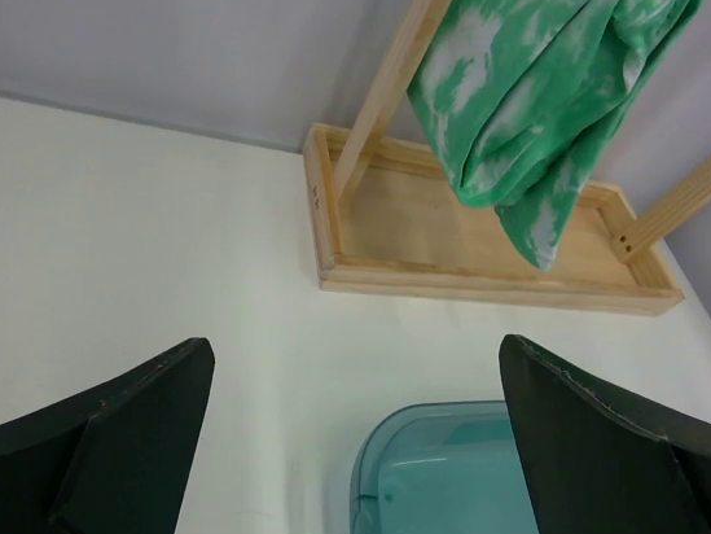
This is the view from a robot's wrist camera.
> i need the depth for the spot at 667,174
The depth is 91.9 cm.
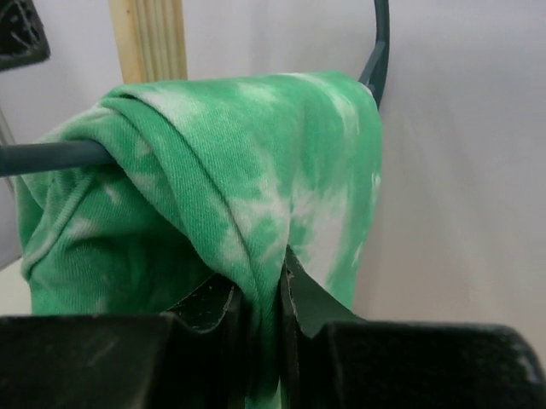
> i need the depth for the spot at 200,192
The depth is 9.2 cm.
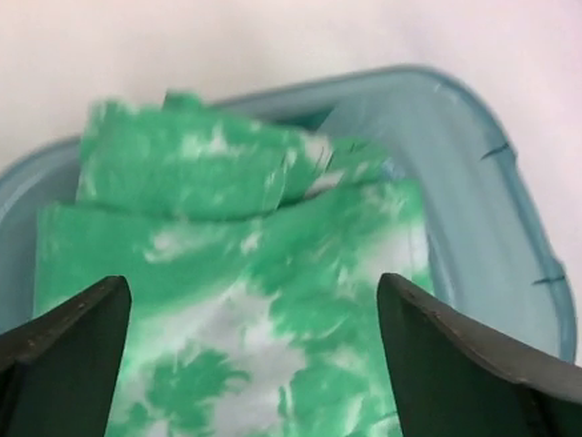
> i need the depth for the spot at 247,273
The depth is 29.2 cm.
